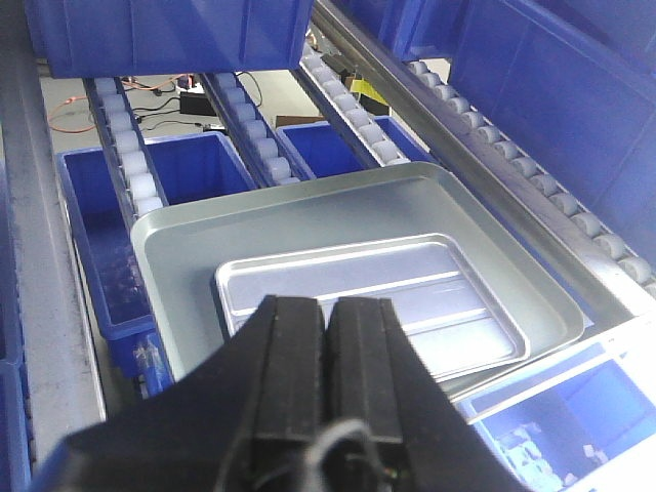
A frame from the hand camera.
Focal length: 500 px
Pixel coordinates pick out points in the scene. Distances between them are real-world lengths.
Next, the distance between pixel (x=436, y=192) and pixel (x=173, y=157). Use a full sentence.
Pixel (x=173, y=157) lies at a distance from pixel (x=436, y=192) of about 844 millimetres.
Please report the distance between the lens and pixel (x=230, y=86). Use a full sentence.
The distance between the lens and pixel (x=230, y=86) is 703 millimetres.
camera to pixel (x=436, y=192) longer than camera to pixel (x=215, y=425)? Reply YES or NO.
YES
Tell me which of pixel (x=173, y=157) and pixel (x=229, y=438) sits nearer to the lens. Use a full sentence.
Comparing pixel (x=173, y=157) with pixel (x=229, y=438), the nearer to the camera is pixel (x=229, y=438).
